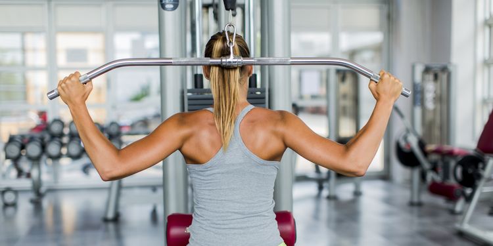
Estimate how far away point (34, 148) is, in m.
4.68
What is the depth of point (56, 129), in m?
4.79
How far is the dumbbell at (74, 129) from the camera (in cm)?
469.9
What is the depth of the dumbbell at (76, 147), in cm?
459.8
